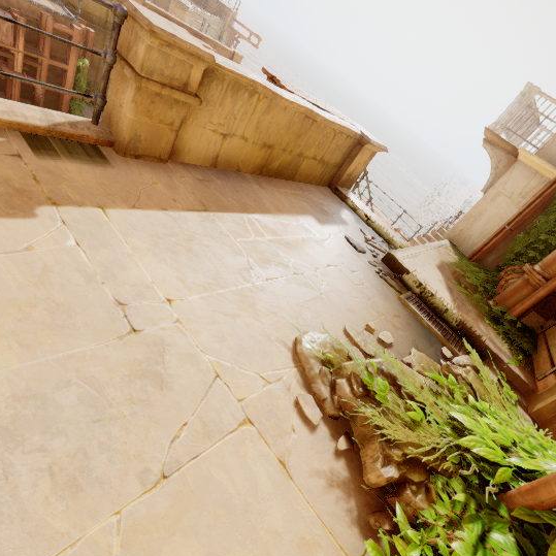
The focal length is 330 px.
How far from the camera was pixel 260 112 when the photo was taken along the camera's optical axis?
4.19 metres

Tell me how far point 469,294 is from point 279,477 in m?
5.29

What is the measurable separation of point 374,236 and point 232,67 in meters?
3.55

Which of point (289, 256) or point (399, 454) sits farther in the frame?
point (289, 256)

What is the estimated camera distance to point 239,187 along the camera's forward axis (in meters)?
4.34

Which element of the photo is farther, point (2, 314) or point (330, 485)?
point (330, 485)

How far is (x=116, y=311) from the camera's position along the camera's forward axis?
2017mm

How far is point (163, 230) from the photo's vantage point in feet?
9.31

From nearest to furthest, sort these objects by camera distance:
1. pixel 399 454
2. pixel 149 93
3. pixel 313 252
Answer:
1. pixel 399 454
2. pixel 149 93
3. pixel 313 252

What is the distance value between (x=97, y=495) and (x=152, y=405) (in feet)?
1.46

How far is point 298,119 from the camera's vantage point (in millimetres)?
4694

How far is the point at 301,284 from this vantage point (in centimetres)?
337

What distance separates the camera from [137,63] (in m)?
2.94

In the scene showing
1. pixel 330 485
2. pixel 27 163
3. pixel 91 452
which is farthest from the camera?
pixel 27 163

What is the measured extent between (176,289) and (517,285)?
19.1 ft

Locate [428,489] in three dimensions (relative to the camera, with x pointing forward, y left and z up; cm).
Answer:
(196, -95, -133)

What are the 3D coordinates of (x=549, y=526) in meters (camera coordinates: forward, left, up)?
(2.12, -1.89, -1.73)

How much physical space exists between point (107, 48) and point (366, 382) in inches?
134

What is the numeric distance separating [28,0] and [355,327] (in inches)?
507

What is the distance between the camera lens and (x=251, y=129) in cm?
429

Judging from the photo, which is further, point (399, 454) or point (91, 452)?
point (399, 454)

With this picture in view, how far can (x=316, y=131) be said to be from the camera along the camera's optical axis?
5.14 meters

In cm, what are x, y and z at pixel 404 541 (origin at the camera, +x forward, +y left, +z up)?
(179, -73, -152)
